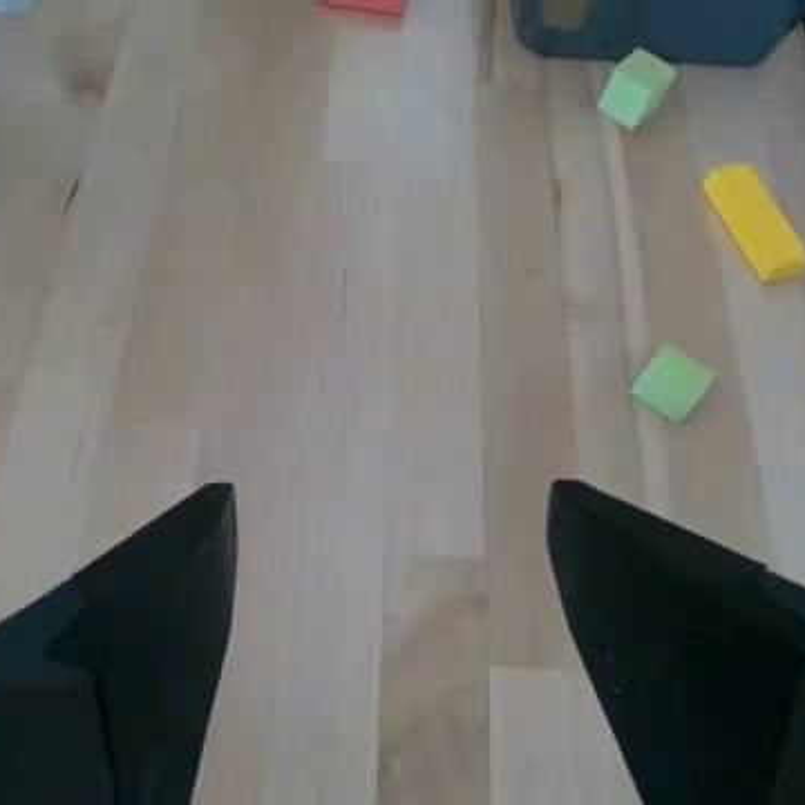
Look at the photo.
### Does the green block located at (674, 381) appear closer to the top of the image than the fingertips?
Yes

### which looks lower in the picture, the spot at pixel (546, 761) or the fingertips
The spot at pixel (546, 761)

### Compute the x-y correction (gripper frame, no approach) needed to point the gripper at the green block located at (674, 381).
Right by 0.169 m / down by 0.066 m

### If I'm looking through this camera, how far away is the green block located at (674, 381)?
0.373 m

